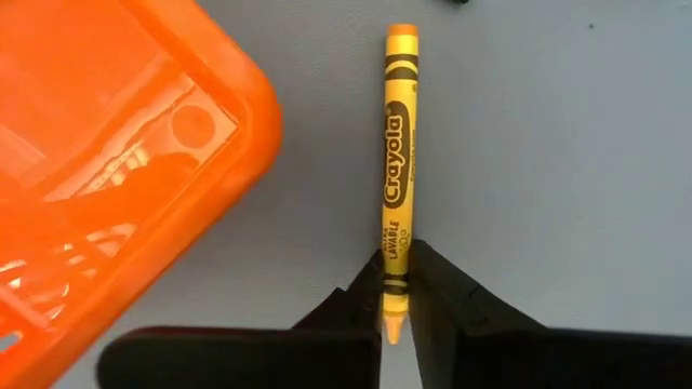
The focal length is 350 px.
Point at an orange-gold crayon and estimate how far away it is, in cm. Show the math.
Pixel: (397, 172)
Opposite edges: (396, 344), (402, 24)
Size in pixels = √((402 - 396)² + (344 - 24)²) = 320 px
Real size ≈ 9.1 cm
Depth = focal length × real size / size in pixels = 350 × 9.1 / 320 = 10.0 cm
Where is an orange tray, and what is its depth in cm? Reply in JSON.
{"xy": [97, 162], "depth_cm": 9.7}
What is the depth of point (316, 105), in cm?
9.8
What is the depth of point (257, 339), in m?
0.035
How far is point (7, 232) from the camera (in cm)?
9.9
